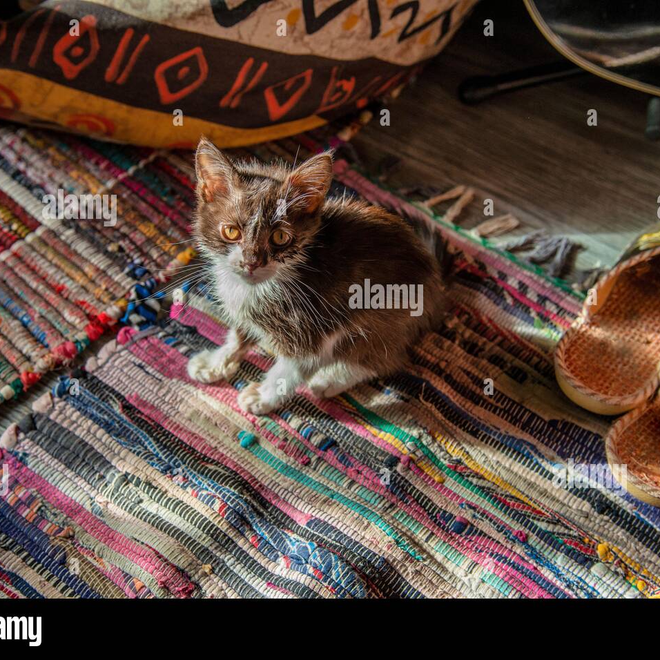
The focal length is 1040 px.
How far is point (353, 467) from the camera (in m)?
0.734
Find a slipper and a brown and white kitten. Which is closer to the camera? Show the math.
Slipper: at (654, 310), depth: about 79.1 cm
Brown and white kitten: at (306, 277), depth: about 66.9 cm
Compare the depths: 66.9 < 79.1
Closer: brown and white kitten
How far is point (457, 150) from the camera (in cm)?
89.7
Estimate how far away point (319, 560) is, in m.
0.687
